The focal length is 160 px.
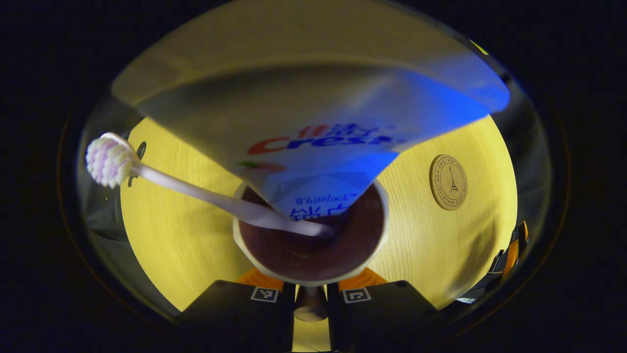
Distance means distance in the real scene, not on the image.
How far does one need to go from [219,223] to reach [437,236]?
280 mm

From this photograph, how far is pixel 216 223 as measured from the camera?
153 mm

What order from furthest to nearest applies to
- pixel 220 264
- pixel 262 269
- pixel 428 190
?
pixel 428 190
pixel 220 264
pixel 262 269

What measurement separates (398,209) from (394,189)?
0.03 m

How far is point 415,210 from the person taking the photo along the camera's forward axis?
0.16 meters

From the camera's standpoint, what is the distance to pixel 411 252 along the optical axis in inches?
5.73

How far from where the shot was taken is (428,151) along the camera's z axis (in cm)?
17.3

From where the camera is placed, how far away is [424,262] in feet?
0.46

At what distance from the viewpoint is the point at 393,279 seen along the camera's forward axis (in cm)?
13.8

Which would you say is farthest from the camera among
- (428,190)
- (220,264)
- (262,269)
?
(428,190)

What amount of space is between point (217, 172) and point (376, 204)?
0.576 feet

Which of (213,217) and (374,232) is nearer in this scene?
(374,232)

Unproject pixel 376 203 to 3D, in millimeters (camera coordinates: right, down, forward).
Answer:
(34, 14, 77)

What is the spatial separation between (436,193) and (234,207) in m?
0.22

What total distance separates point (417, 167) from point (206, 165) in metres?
0.27

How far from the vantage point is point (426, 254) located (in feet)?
0.47

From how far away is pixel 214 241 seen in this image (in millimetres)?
148

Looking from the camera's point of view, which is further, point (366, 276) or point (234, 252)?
point (234, 252)

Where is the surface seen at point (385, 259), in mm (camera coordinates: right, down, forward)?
(84, 103, 145)

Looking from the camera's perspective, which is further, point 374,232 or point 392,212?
point 392,212

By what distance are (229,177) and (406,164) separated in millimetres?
213

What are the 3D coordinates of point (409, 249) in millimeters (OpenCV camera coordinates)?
(119, 96, 147)

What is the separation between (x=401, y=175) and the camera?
16.6 centimetres
